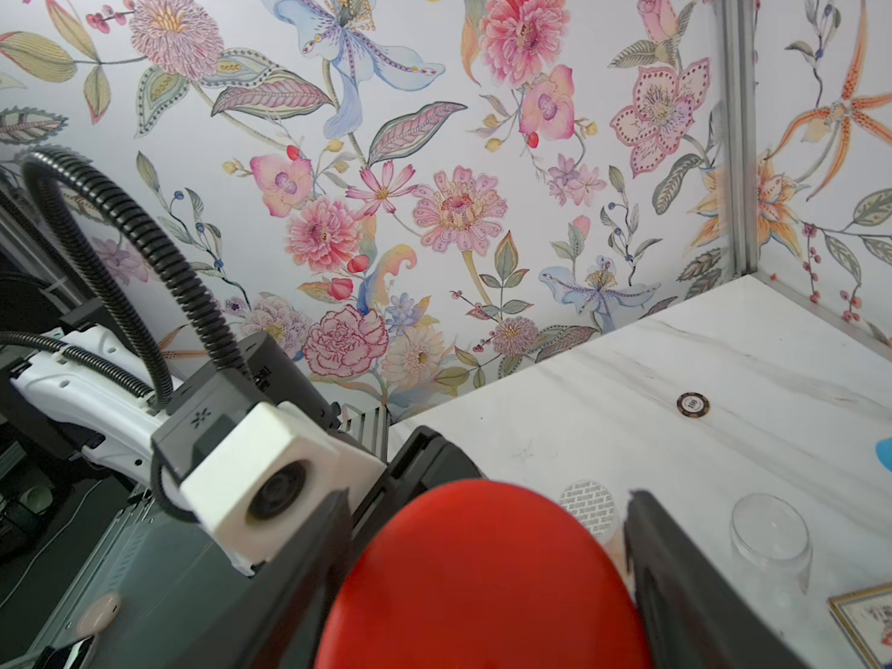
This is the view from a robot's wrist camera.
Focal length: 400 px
Should the hand be moved left or right to match up with the round printed seal located at [589, 502]?
=> Right
Should the hand be moved left or right to match up with the card box located at [887, 628]?
=> Right
How far is it from the fingertips to the red lid located at [486, 585] in centimetres?
=> ~1.5 cm
What depth would a depth sensor at the camera report for the card box located at [887, 628] in centimetres?
=> ~32.5 cm
